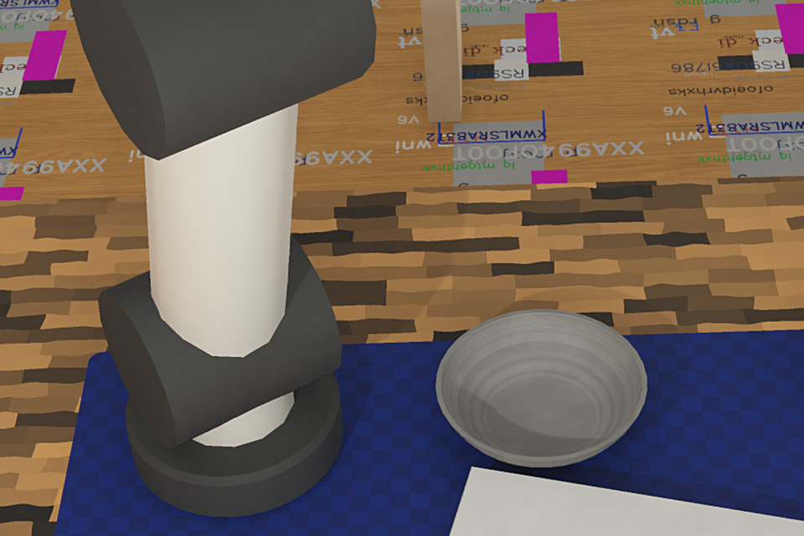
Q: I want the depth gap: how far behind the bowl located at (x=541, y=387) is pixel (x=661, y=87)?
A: approx. 1388 millimeters
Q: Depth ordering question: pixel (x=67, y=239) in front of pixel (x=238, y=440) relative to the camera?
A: nope
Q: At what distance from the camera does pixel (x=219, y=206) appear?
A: approx. 898 millimeters
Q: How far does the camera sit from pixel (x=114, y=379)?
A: approx. 1169 millimeters
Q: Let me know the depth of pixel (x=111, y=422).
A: approx. 1142 millimeters
